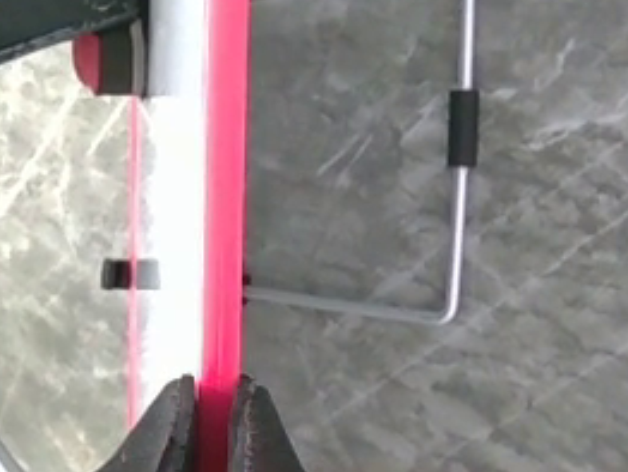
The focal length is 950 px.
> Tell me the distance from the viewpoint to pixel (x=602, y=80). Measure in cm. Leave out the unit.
30.1
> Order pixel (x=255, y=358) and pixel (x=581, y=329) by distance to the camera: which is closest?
pixel (x=581, y=329)
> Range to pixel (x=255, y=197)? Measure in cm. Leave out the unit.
39.3
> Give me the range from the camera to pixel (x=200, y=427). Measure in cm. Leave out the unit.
12.9
